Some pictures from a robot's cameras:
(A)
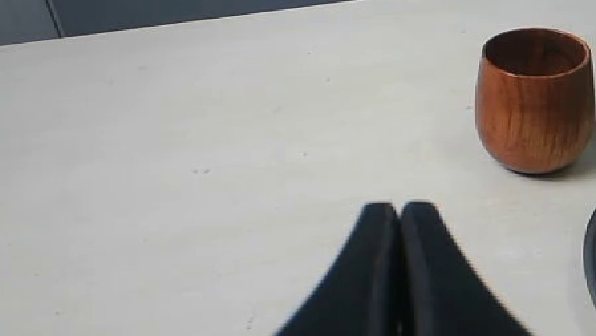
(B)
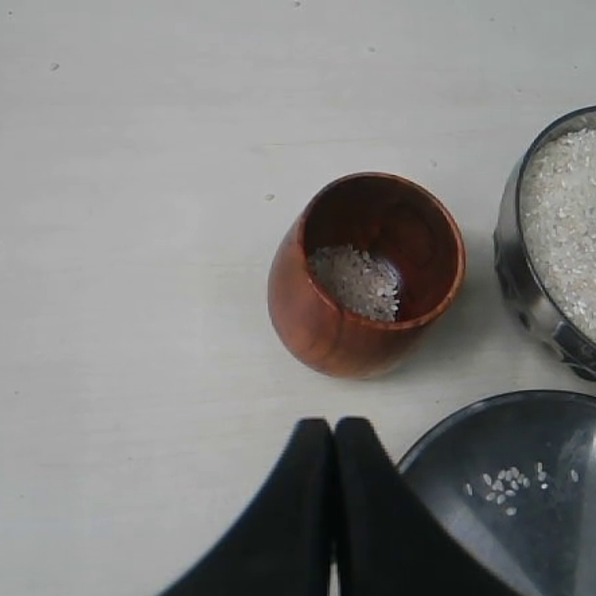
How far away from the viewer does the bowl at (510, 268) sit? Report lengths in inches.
11.4 inches
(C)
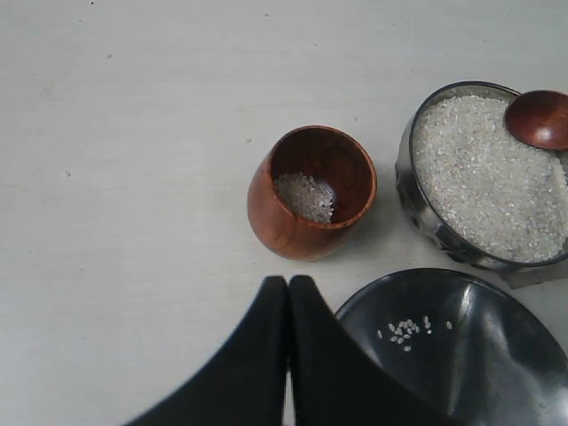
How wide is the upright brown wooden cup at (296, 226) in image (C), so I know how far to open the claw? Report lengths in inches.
3.3 inches
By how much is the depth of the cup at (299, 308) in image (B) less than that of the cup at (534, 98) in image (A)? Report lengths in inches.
5.2 inches
